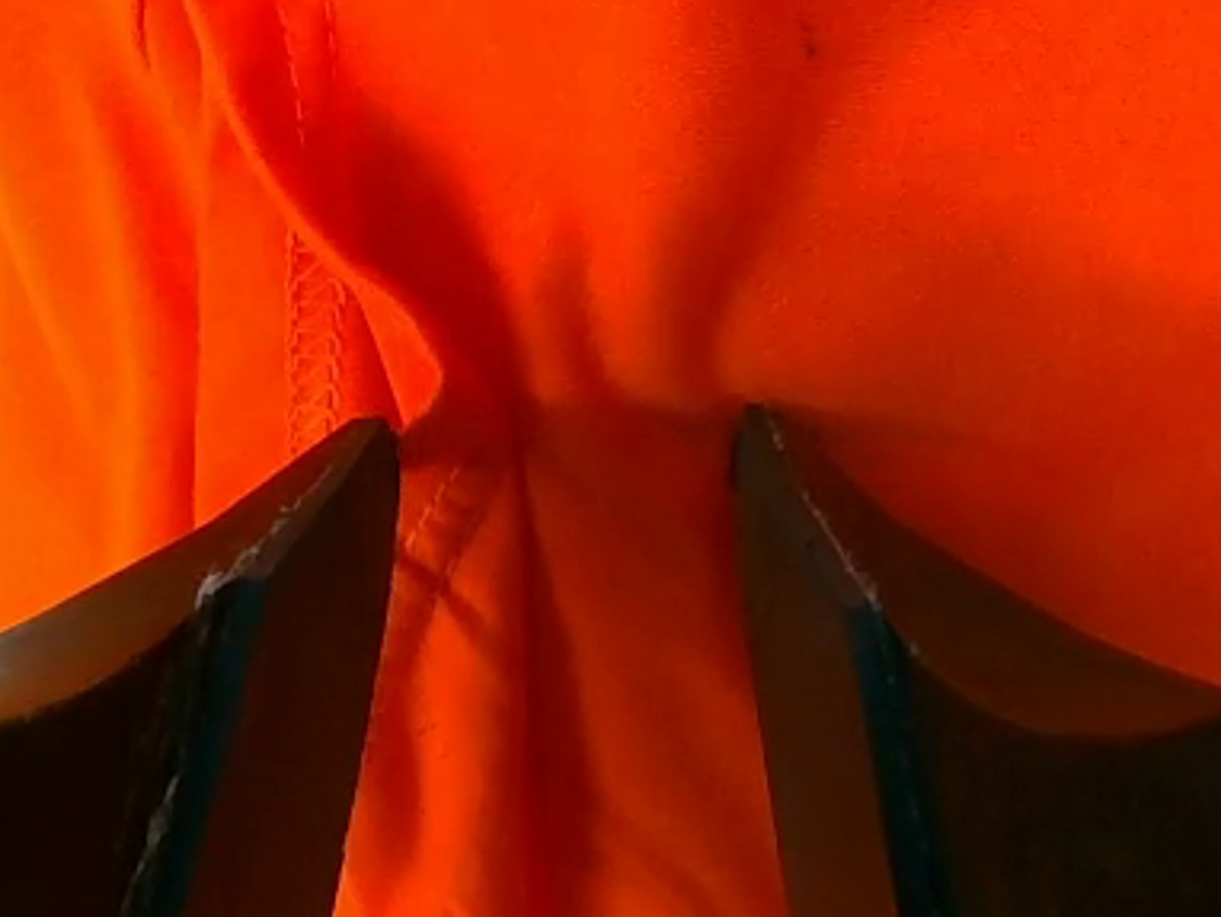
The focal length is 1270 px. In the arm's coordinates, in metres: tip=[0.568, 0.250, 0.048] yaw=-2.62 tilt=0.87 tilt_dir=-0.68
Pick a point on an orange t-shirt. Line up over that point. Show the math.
Orange t-shirt: at (1085, 103)
Where the gripper would land: (566, 437)
Error right in the image ≈ 0.057 m
Error up in the image ≈ 0.037 m
Image right, in the arm's axes = (cos(yaw), sin(yaw)) = (cos(-2.62), sin(-2.62)) = (-0.867, -0.498)
Image up, in the arm's axes = (-sin(yaw), cos(yaw)) = (0.498, -0.867)
Move = error right · image right + error up · image up = 0.057 · (-0.867, -0.498) + 0.037 · (0.498, -0.867) = (-0.031, -0.060) m
Target = tip + move = (0.568, 0.250) + (-0.031, -0.060) = (0.537, 0.190) m
Length of the move = √((-0.031)² + (-0.060)²) = 0.068 m
Lined up before moving (within 0.02 m)? 0.068 ≥ 0.02, so no
